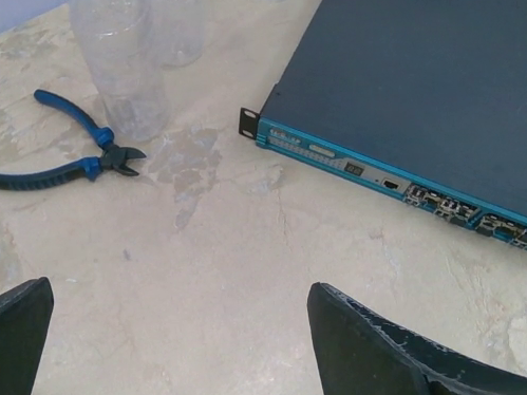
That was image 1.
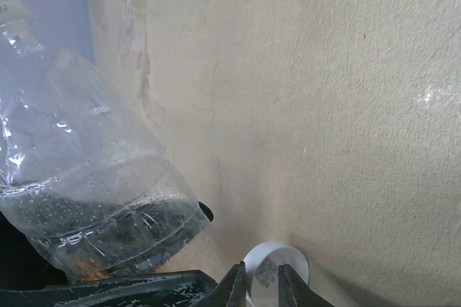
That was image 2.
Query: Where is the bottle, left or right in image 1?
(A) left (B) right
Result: A
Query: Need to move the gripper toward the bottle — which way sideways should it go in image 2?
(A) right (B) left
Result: B
